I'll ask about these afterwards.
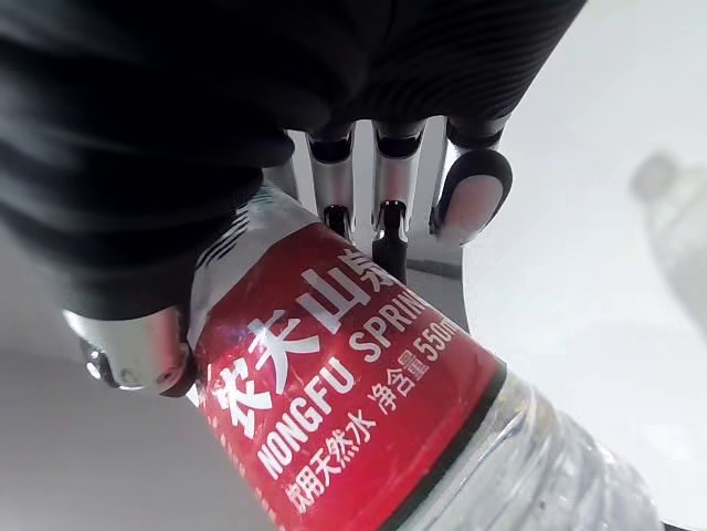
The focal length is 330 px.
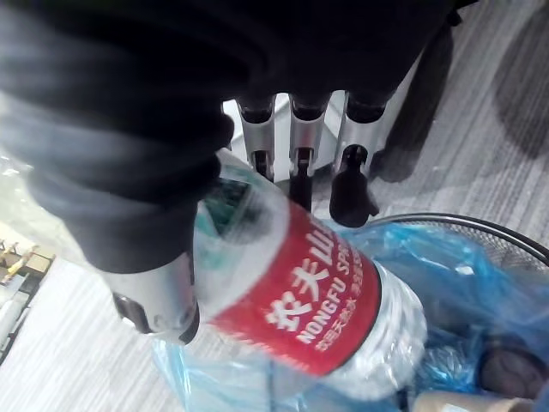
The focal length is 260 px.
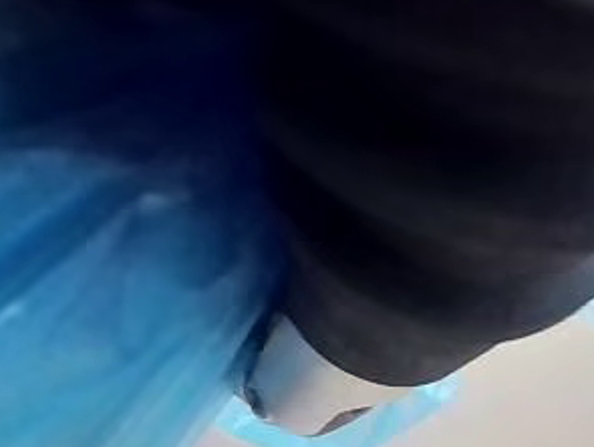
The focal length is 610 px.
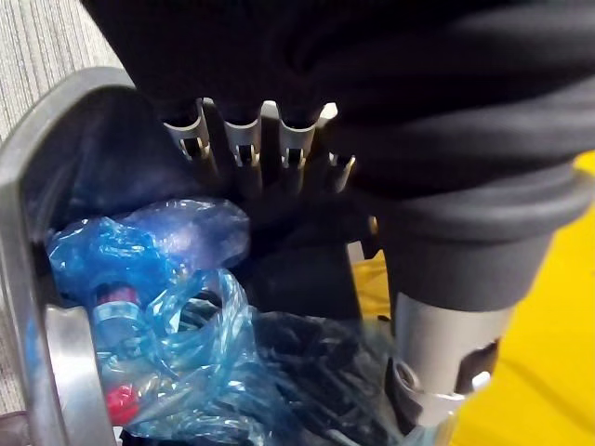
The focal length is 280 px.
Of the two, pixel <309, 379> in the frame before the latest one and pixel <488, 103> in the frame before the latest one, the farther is pixel <309, 379> in the frame before the latest one.
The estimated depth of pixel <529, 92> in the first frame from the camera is 404 millimeters.
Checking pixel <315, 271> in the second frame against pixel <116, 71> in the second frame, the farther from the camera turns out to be pixel <315, 271> in the second frame.
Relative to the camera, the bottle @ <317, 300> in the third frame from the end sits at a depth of 89 millimeters.
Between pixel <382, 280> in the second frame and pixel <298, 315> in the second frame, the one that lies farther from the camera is pixel <382, 280> in the second frame.
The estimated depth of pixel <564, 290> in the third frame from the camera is 69 millimeters.
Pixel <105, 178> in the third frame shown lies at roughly 72 millimeters from the camera.
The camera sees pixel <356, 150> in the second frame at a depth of 112 millimeters.
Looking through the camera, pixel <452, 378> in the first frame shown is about 79 millimeters away.
